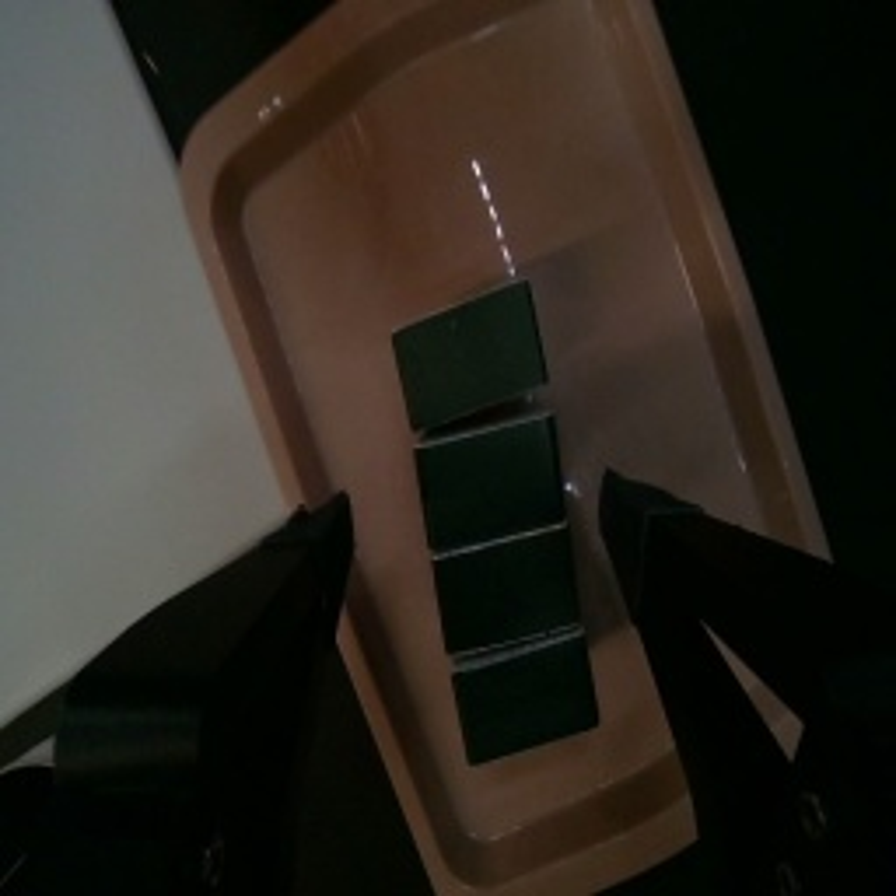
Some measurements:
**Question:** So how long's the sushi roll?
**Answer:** 0.037 m

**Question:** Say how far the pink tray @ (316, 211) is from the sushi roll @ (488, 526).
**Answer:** 0.095 m

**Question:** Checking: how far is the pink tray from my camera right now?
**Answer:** 0.177 m

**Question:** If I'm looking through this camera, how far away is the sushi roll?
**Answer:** 0.148 m

